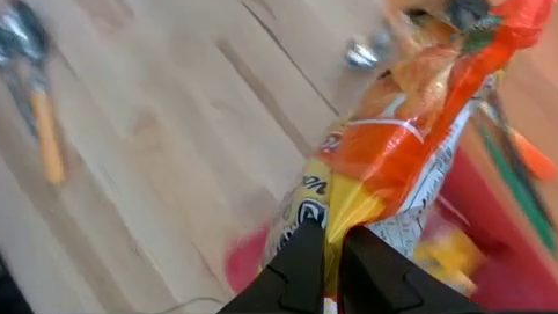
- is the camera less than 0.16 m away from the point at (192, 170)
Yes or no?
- no
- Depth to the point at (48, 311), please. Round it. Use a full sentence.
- The camera sees the point at (48, 311) at a depth of 0.39 m.
